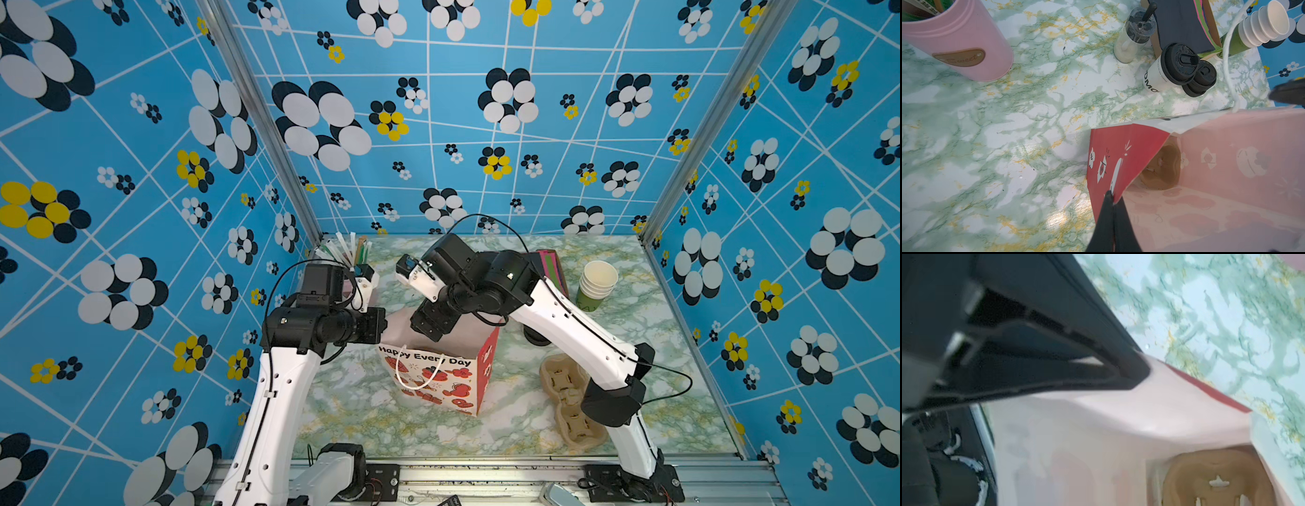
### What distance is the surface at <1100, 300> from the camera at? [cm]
Roughly 13.2 cm

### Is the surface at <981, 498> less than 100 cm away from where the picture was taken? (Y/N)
Y

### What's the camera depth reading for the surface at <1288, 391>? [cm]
Roughly 35.5 cm

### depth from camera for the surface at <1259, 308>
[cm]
Roughly 39.2 cm

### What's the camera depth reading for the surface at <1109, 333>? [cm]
Roughly 13.2 cm

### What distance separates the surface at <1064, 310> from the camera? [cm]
Roughly 11.6 cm

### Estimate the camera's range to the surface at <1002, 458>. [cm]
Roughly 15.6 cm

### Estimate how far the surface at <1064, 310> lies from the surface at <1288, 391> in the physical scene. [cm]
Roughly 32.2 cm

